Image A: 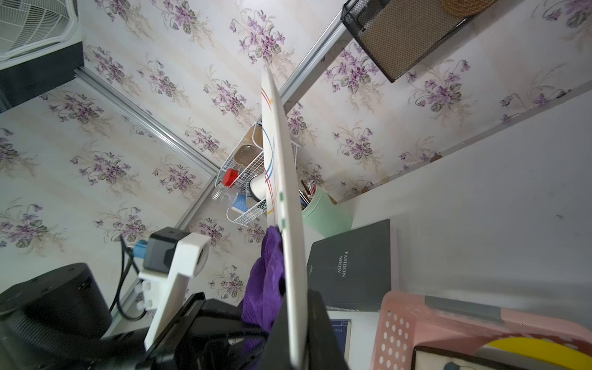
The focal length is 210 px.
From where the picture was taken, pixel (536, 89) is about 422 millimeters away.
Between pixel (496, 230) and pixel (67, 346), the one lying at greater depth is pixel (496, 230).
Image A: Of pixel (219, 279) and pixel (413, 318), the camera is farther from pixel (219, 279).
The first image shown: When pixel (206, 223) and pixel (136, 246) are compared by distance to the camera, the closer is pixel (136, 246).
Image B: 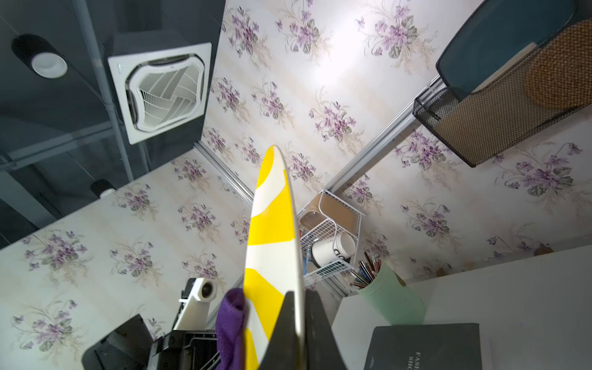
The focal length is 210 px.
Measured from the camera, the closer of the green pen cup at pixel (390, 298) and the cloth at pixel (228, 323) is the cloth.
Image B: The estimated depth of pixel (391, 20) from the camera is 422 millimeters.
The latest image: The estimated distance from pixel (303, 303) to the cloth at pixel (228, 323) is 231 millimeters.
